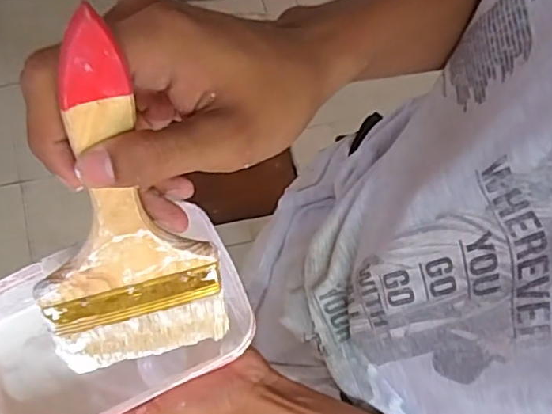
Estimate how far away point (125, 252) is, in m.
0.252
